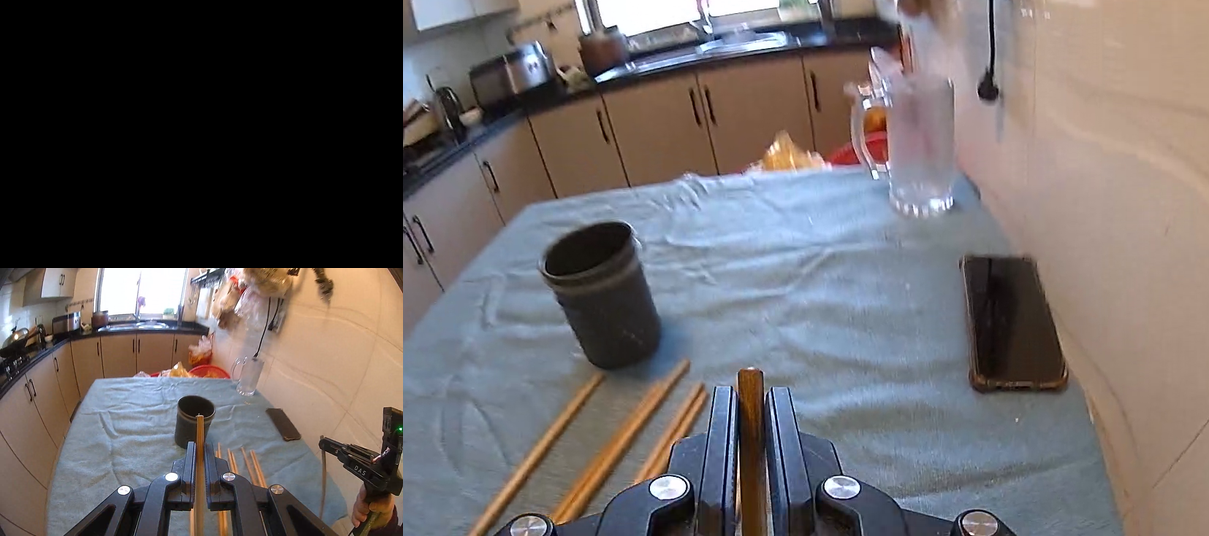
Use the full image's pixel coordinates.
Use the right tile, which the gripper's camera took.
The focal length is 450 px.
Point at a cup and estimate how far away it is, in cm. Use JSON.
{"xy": [607, 312], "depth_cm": 33.3}
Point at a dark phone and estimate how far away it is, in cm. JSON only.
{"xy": [1011, 324], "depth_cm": 31.6}
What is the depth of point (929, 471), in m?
0.24
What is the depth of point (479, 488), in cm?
27.7
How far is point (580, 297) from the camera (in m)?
0.32
